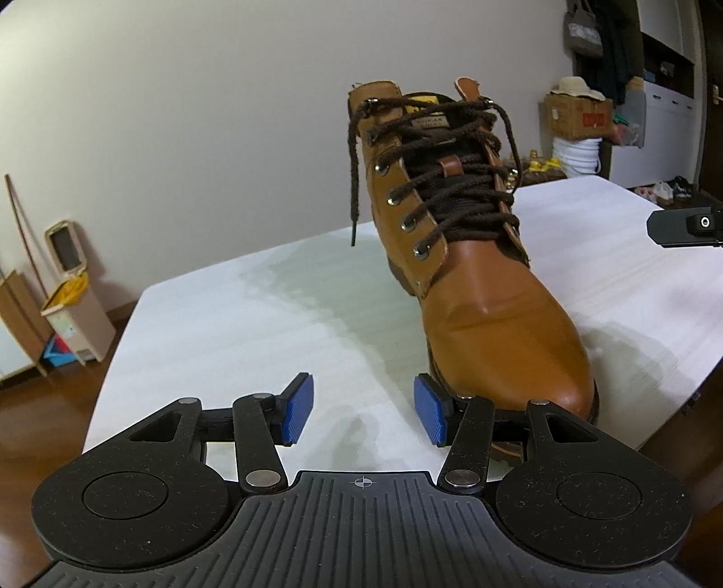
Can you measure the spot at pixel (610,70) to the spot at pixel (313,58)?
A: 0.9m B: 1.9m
B
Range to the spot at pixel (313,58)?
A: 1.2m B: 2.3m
A
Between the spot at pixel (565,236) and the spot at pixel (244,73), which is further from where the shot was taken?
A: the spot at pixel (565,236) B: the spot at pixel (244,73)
B
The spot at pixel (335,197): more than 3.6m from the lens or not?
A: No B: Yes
A
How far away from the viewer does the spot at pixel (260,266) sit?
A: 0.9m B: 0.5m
B
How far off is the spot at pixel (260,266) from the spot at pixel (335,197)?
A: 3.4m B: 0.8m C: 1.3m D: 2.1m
C
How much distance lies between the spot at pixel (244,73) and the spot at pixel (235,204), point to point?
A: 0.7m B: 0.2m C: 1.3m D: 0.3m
A
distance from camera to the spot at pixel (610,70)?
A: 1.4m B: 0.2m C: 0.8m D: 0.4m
A
